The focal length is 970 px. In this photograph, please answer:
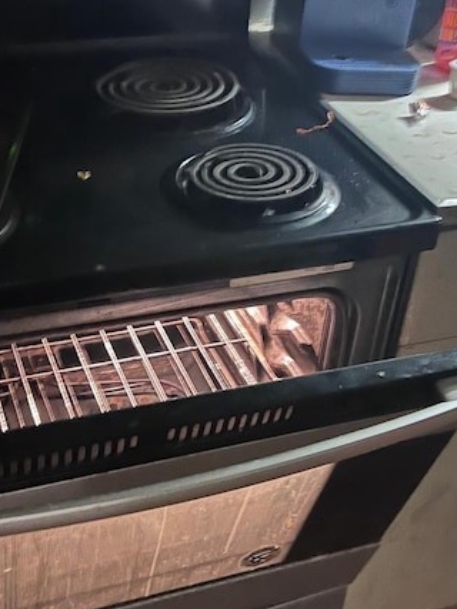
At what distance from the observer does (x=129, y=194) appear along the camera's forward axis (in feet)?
3.43

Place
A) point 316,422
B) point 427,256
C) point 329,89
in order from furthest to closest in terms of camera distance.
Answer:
1. point 329,89
2. point 427,256
3. point 316,422

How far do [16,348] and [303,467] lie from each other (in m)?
0.38

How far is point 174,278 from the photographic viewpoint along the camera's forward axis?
3.07 feet

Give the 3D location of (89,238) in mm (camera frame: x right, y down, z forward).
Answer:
(-138, -64, 957)

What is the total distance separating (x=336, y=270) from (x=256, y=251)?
12 cm

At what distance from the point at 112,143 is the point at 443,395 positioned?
1.61 ft

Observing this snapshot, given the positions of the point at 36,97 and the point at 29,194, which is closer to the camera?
the point at 29,194

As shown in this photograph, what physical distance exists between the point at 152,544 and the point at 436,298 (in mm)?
442

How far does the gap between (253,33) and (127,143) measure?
1.46 feet

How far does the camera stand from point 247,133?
47.1 inches

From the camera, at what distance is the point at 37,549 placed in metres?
0.94

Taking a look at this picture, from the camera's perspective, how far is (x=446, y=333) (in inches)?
47.1

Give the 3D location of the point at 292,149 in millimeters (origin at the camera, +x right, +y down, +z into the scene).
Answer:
(76, -185, 1170)

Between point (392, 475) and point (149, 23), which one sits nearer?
point (392, 475)

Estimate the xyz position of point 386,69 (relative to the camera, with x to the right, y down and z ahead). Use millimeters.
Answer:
(210, -314, 1317)

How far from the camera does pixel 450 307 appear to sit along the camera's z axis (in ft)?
3.85

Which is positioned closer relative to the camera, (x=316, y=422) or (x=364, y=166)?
(x=316, y=422)

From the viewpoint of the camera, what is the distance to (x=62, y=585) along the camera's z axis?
1036mm

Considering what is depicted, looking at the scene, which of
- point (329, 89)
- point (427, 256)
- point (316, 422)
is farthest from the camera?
point (329, 89)

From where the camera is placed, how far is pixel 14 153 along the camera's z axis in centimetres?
106

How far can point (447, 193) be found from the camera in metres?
1.10

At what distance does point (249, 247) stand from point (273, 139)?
0.27 metres
